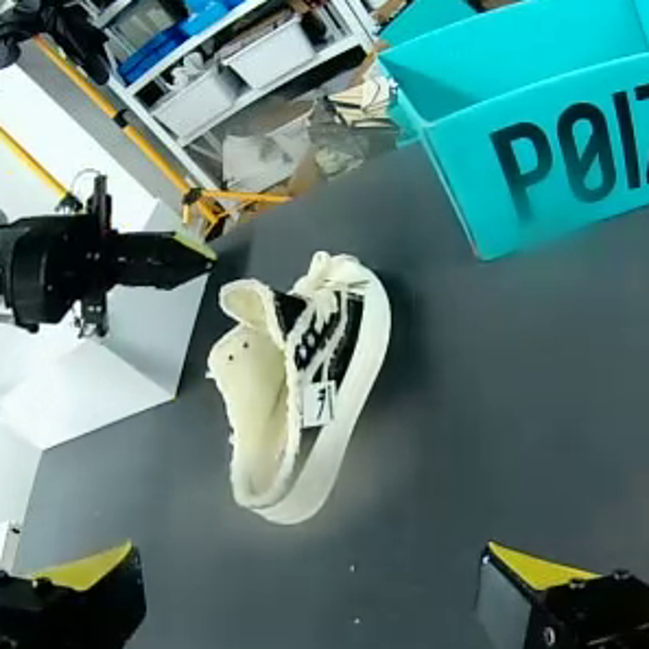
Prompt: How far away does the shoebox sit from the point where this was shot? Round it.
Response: 27 cm.

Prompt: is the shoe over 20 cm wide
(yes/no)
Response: No.

